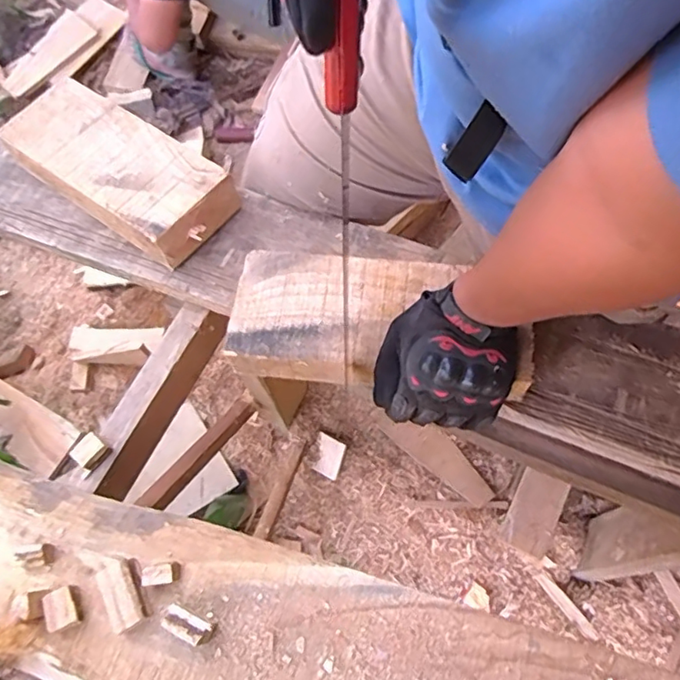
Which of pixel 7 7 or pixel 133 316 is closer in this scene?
pixel 133 316

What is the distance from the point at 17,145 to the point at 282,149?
1.052 ft

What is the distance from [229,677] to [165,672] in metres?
0.058

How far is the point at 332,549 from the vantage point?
1.293 metres

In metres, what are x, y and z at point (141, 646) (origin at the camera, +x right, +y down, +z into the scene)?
(-0.176, 0.272, 0.502)

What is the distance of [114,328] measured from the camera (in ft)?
4.428

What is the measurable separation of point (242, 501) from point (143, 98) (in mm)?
1189

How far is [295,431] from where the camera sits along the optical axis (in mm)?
1220

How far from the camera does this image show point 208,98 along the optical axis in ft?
5.309

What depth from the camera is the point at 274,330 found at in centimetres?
54.9

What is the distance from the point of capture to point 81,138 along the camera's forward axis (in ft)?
2.193

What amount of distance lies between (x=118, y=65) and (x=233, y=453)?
1223 mm

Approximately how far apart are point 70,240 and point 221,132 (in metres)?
0.986

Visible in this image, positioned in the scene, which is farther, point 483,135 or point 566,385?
point 566,385

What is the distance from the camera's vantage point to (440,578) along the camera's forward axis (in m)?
1.198

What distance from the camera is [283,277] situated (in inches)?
22.44

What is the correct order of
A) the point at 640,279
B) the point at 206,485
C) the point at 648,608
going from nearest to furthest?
the point at 640,279, the point at 648,608, the point at 206,485

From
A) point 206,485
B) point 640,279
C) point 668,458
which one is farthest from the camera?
point 206,485

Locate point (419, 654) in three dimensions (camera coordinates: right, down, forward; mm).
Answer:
(68, 267, 480)

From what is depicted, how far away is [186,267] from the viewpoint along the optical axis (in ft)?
2.147

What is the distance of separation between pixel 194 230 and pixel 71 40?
1.561 metres

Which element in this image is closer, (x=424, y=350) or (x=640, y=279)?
(x=640, y=279)

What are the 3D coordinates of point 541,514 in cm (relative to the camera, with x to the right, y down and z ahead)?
(38.3, 33.2, 107.6)
